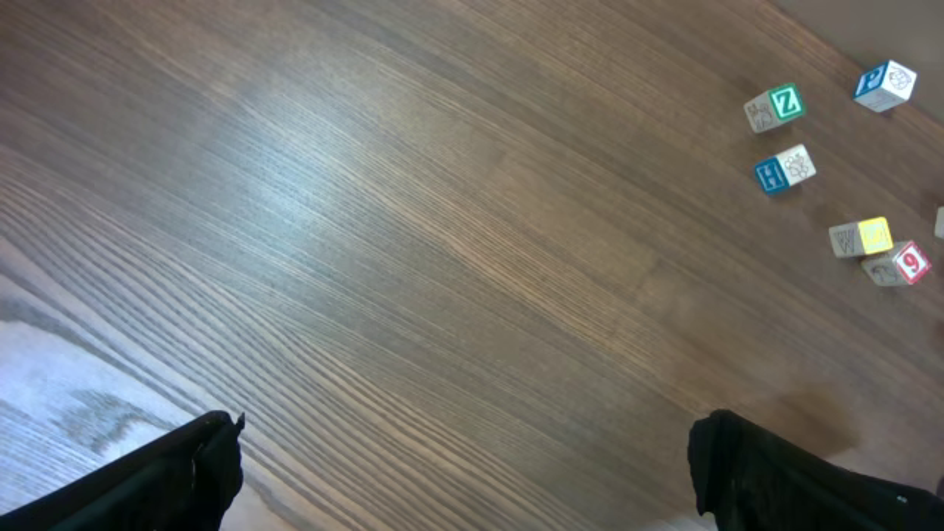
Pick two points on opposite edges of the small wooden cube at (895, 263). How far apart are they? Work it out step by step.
Actual span ≈ 3.3 cm
Edges: (889, 251), (906, 284)
Apparent span = sqrt((906 - 889)^2 + (284 - 251)^2) = 37 px
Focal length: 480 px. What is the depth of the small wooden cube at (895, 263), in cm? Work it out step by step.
Depth = focal length * actual span / apparent span = 480 * 3.3 / 37 = 42.8 cm
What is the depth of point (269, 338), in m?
0.38
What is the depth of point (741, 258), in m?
0.44
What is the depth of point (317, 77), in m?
0.40
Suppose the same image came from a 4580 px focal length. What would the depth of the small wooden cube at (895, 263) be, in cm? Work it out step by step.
Depth = focal length * actual span / apparent span = 4580 * 3.3 / 37 = 408.5 cm
